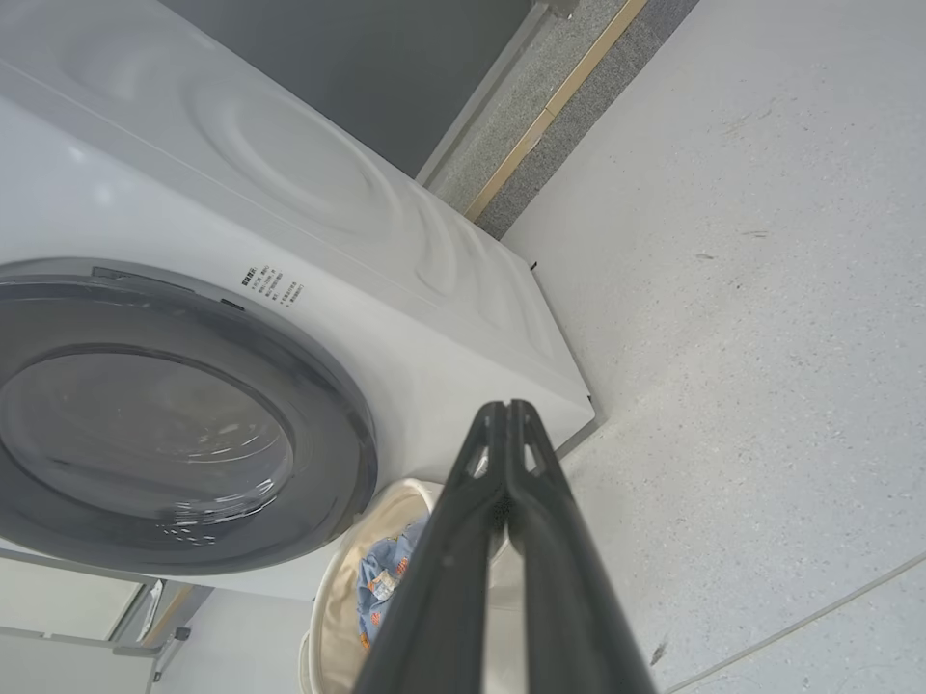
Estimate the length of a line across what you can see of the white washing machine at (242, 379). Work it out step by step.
True size: about 78.2 cm
Edge pixels: (242, 60), (242, 589)
Size in pixels = 589 - 60 = 529 px
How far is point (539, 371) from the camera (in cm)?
61.3
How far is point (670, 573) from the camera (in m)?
0.506
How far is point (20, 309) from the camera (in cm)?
37.0
